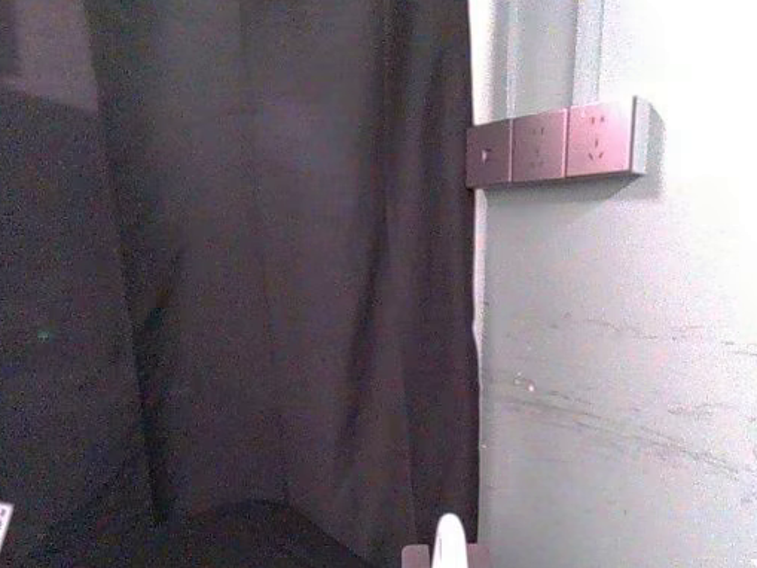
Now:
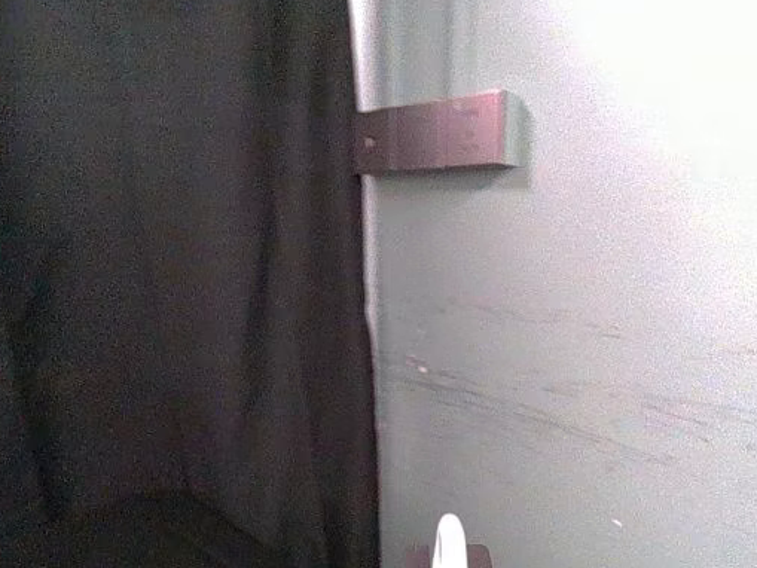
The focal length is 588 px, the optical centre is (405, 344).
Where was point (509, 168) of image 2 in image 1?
[636, 177]
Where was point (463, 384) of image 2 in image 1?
[576, 403]
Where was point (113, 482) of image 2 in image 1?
[217, 486]
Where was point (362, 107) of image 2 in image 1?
[478, 120]
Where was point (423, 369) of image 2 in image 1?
[531, 388]
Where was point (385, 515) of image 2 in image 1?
[483, 539]
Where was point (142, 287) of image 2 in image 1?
[256, 294]
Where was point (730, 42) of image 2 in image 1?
out of view
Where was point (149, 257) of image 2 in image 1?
[264, 265]
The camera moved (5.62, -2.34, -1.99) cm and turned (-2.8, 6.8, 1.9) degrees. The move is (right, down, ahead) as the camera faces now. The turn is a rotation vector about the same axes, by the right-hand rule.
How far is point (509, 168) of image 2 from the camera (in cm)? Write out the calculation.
In image 1: (636, 177)
Lens distortion: small
Corrected for the turn = (636, 177) rotated by (2.8, -6.8, -1.9) degrees = (556, 146)
Shift in x = 556 - 509 = 47 px
Pixels from centre = 556 - 405 = 151 px
Depth = (focal length × move right - pixels from centre × move ahead) / shift = (588 × 5.62 - 151 × (-1.99)) / 47 = (3304.56 - (-300.49)) / 47 = 3605.05 / 47 = 76.7 cm
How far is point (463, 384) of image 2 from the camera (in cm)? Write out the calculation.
In image 1: (576, 403)
Lens distortion: small
Corrected for the turn = (576, 403) rotated by (2.8, -6.8, -1.9) degrees = (503, 368)
Shift in x = 503 - 463 = 40 px
Pixels from centre = 503 - 405 = 98 px
Depth = (focal length × move right - pixels from centre × move ahead) / shift = (588 × 5.62 - 98 × (-1.99)) / 40 = (3304.56 - (-195.02)) / 40 = 3499.58 / 40 = 87.5 cm
